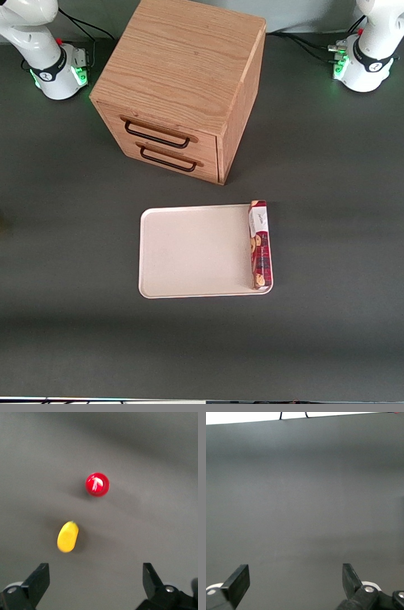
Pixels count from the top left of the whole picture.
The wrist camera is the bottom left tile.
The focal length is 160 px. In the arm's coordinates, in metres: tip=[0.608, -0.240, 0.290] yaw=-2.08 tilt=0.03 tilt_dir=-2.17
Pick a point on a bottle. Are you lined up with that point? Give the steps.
Bottle: at (97, 485)
Where the gripper would land: (98, 516)
Error right in the picture ≈ 0.002 m
Error up in the picture ≈ 0.084 m
Picture right, in the arm's axes = (cos(yaw), sin(yaw)) = (cos(-2.08), sin(-2.08)) = (-0.487, -0.873)
Picture up, in the arm's axes = (-sin(yaw), cos(yaw)) = (0.873, -0.487)
Move = error right * picture right + error up * picture up = 0.002 * (-0.487, -0.873) + 0.084 * (0.873, -0.487) = (0.072, -0.043) m
New position = tip + move = (0.608, -0.240) + (0.072, -0.043) = (0.680, -0.283) m
Distance to move = sqrt(0.072^2 + (-0.043)^2) = 0.084 m
Lined up (within 0.02 m)? 0.084 >= 0.02, so no
